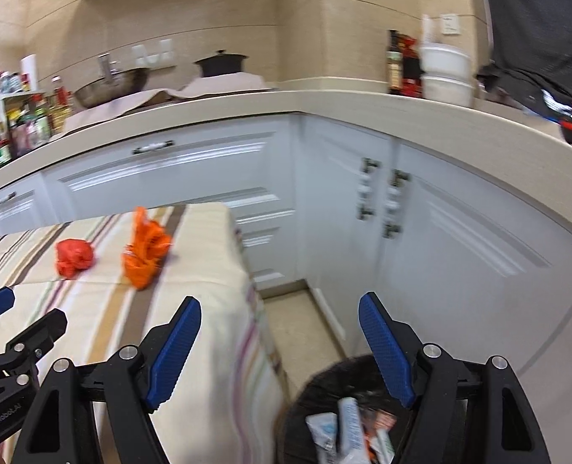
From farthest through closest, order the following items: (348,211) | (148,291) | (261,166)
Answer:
(261,166), (348,211), (148,291)

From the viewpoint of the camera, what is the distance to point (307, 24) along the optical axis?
0.695 metres

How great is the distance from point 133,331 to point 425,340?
423 millimetres

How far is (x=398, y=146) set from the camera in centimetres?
35.8

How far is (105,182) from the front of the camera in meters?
0.589

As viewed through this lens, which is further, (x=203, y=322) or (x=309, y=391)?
(x=309, y=391)

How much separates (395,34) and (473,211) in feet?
2.318

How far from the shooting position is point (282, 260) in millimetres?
937

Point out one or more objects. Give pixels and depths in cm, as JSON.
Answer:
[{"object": "orange bag", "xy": [146, 255], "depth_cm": 26.1}, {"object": "black trash bin", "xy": [300, 435], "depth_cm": 28.1}, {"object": "red bag", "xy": [73, 257], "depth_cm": 25.0}]

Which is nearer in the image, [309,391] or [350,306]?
[309,391]

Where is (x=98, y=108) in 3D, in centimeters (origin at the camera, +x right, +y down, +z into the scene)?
(-61.9, -41.5, 61.6)

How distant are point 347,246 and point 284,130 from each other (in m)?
0.367

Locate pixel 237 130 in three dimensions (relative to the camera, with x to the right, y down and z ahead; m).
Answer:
(-0.131, -0.274, 0.655)

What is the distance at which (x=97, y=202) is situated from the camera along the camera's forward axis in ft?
1.991

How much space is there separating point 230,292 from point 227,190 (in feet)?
1.719

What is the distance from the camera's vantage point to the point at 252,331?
0.874 feet

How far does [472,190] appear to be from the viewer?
244mm

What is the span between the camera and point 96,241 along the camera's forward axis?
1.118 feet
